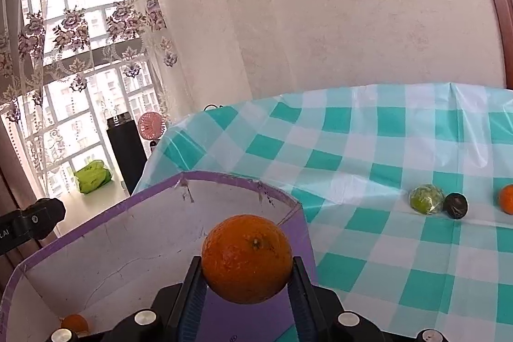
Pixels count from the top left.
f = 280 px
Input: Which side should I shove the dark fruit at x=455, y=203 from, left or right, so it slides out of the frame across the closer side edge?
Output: left
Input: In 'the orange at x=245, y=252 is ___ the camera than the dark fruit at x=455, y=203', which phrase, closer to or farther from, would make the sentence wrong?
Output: farther from
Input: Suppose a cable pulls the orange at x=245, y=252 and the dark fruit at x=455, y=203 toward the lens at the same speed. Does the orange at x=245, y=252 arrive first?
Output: yes
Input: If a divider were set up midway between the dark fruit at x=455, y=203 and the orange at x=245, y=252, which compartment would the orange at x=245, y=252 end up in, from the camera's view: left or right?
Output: left
